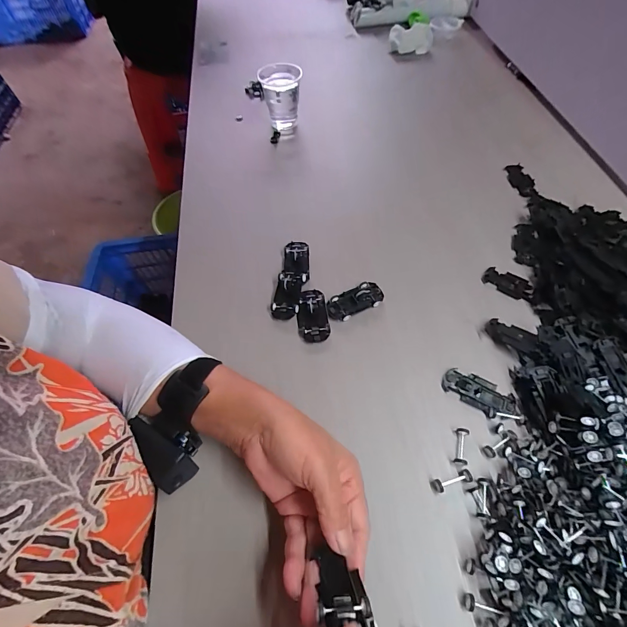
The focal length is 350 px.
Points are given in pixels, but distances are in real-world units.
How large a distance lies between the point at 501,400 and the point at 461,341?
0.068 m

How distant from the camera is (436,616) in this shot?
0.826 ft

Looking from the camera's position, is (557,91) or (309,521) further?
(557,91)

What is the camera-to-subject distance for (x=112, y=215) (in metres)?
1.502

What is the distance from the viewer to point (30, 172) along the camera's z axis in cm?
161.9

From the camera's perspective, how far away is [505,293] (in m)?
0.390

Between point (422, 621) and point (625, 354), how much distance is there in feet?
0.977

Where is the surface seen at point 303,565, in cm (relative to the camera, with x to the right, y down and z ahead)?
(-0.7, 17.1, 23.6)

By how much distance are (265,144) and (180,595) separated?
0.567 m

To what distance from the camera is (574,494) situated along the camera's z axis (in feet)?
0.853

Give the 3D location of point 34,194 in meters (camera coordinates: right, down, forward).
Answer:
(-1.280, -0.546, 1.587)

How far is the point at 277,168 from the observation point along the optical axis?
550 millimetres

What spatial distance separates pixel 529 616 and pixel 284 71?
2.190 ft

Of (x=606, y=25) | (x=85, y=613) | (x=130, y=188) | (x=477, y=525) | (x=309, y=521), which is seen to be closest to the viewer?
(x=85, y=613)

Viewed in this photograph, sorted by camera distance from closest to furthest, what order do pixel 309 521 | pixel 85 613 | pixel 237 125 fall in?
pixel 85 613
pixel 309 521
pixel 237 125

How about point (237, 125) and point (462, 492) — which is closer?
point (462, 492)

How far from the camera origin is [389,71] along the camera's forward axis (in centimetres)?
68.1

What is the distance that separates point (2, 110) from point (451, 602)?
2.669 meters

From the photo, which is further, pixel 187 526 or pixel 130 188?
pixel 130 188

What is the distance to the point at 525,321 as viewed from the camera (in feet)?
1.207

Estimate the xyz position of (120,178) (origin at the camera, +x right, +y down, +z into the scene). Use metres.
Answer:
(-0.861, -0.603, 1.547)

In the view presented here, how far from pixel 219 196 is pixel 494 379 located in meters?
0.549

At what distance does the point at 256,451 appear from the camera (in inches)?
10.42
